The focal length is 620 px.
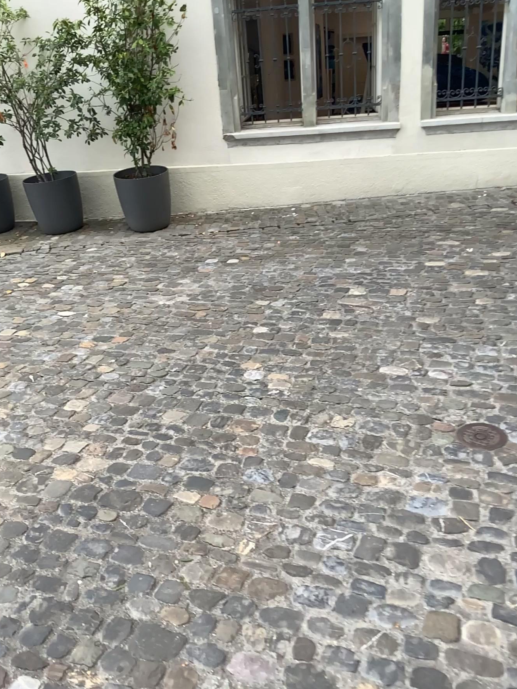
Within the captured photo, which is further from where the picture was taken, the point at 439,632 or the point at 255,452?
the point at 255,452

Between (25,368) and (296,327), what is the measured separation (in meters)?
1.55

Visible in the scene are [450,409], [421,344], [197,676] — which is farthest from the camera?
[421,344]

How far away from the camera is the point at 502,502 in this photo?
6.86 ft

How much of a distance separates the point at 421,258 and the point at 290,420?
2.29m

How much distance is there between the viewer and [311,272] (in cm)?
444

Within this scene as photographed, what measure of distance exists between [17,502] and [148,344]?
4.53 ft

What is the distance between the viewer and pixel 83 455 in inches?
104

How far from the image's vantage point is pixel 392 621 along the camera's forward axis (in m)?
1.72

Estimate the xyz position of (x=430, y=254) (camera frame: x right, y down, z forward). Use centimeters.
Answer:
(126, -66, 454)

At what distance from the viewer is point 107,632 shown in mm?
1786

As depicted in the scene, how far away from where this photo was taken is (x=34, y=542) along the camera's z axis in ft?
7.12

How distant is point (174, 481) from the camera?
2403mm

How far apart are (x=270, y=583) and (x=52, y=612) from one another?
66 centimetres

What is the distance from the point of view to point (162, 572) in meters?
1.98

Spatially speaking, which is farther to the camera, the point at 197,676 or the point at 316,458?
the point at 316,458

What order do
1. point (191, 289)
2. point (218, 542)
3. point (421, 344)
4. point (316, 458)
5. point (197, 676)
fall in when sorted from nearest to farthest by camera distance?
point (197, 676) < point (218, 542) < point (316, 458) < point (421, 344) < point (191, 289)

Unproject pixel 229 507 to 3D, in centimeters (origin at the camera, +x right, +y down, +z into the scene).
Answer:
(-10, 59, 223)

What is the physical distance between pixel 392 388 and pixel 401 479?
2.16 ft

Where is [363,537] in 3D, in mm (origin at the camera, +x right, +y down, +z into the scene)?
(342, 628, 2022)

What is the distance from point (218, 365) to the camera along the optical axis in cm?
326

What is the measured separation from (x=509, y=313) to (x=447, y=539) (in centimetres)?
188

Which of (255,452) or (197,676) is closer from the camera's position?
(197,676)
